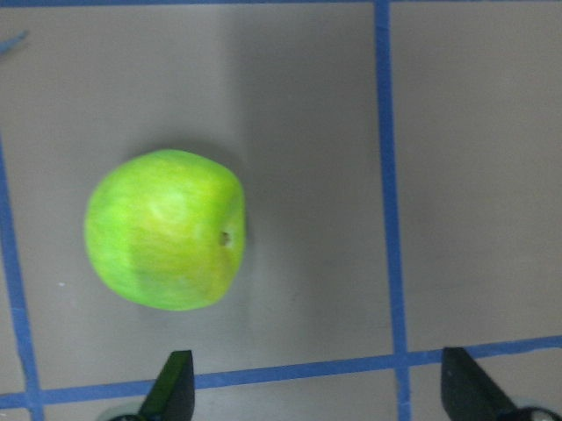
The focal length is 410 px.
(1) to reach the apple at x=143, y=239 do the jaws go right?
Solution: No.
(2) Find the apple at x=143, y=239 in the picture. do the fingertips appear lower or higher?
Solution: Lower.
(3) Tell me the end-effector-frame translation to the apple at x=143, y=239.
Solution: Left 0.080 m, then up 0.040 m, then forward 0.039 m.
